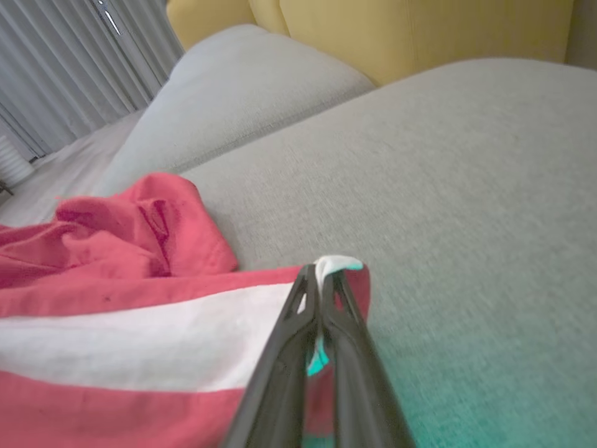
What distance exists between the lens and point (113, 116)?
10.826ft

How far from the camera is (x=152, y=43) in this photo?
10.026 ft

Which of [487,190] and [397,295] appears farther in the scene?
[487,190]

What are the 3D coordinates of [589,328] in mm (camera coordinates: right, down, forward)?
(105, 37, 99)

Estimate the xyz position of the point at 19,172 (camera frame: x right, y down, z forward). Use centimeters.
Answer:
(-235.8, -43.3, 269.5)

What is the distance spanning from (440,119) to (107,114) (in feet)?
12.48

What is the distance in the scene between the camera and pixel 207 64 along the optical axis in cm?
106.8

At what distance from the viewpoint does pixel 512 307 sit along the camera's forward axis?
0.11 metres

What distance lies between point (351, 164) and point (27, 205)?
259.7cm

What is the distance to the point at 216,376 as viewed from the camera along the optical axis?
11.8cm

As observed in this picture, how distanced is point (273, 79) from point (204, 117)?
15.3 cm

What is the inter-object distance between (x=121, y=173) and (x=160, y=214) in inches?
16.64

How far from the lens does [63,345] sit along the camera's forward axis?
0.441 ft

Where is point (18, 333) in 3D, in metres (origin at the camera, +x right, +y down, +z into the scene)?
(-0.129, 0.051, 0.141)

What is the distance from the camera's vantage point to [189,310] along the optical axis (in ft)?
0.45

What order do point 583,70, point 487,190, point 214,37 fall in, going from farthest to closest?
point 214,37 > point 583,70 > point 487,190

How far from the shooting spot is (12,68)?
115.30 inches

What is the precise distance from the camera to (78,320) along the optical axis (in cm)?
14.6

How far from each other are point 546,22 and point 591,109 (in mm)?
402

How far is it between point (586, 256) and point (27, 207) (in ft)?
8.78

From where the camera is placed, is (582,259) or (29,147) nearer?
(582,259)

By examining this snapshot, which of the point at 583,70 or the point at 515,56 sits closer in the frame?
the point at 583,70

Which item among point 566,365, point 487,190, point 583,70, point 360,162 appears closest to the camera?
point 566,365
